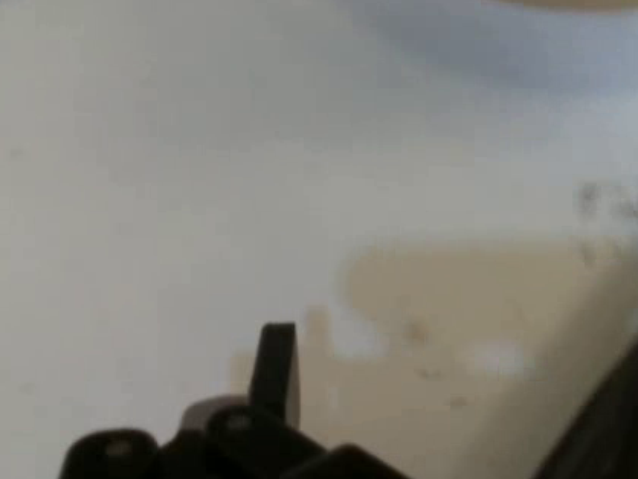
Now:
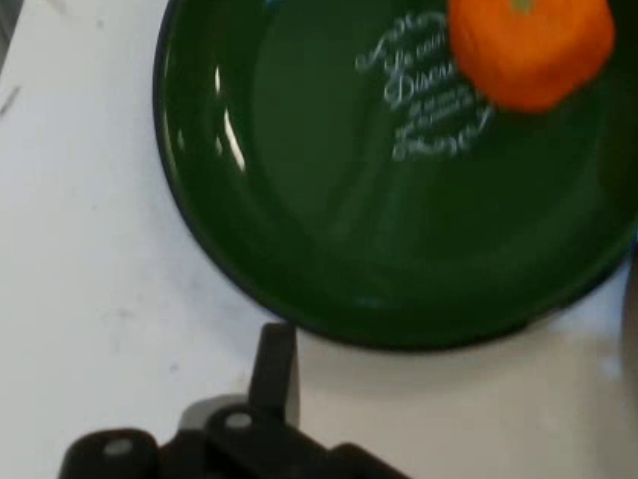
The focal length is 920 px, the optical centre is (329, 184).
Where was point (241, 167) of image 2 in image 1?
out of view
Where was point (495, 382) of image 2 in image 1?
out of view
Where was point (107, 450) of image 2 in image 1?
on the gripper
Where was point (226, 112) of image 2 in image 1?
out of view
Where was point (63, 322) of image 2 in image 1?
out of view
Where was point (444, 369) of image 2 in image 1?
out of view
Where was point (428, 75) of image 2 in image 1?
out of view
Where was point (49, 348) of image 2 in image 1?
out of view
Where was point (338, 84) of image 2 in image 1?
out of view
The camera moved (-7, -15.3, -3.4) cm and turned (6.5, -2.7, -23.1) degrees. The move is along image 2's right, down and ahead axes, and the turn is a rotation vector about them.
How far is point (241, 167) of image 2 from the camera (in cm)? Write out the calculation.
Match in image 1: out of view, so can't triangulate
Depth ≈ 40.9 cm
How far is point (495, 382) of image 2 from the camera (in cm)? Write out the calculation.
Match in image 1: out of view, so can't triangulate
Depth ≈ 36.8 cm
